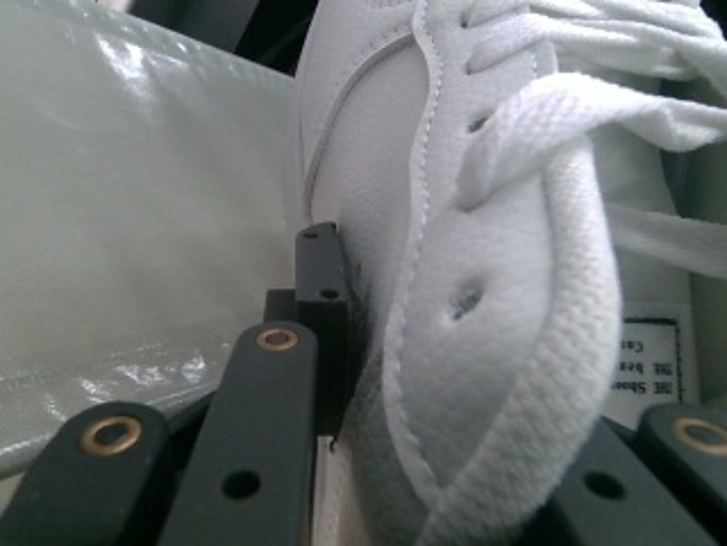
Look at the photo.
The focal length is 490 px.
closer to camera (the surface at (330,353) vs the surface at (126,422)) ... the surface at (126,422)
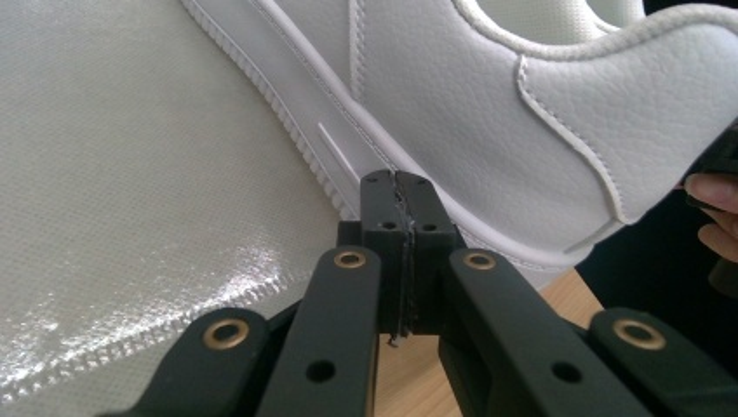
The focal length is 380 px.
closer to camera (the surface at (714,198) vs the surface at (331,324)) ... the surface at (331,324)
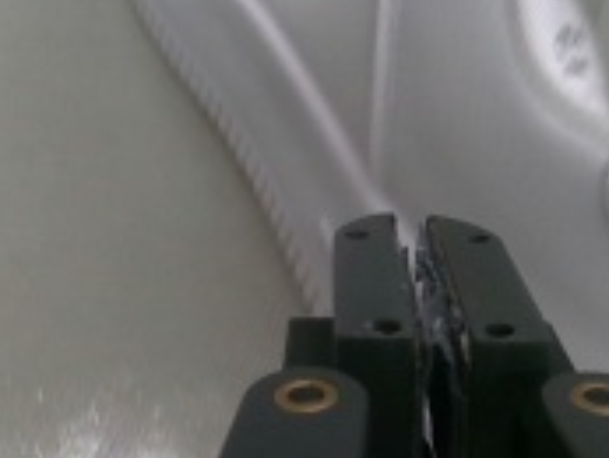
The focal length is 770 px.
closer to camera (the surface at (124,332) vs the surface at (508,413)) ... the surface at (508,413)
